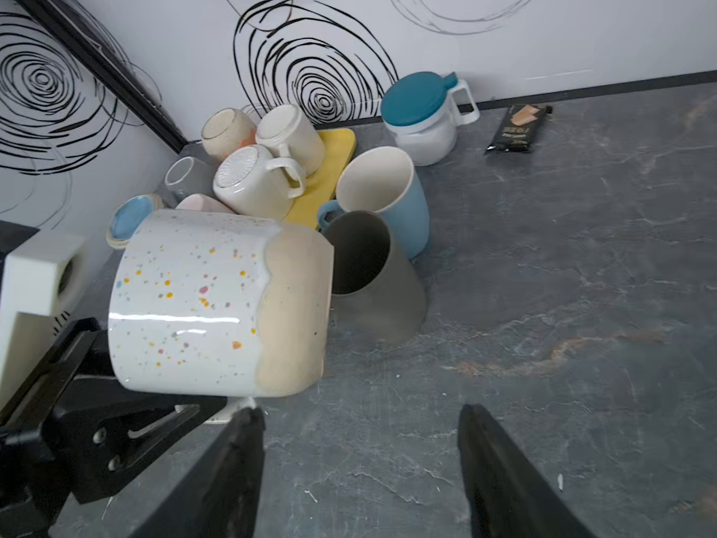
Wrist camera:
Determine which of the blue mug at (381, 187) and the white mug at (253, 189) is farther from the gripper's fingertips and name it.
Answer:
the white mug
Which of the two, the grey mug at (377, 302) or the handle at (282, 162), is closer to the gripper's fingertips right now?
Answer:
the grey mug
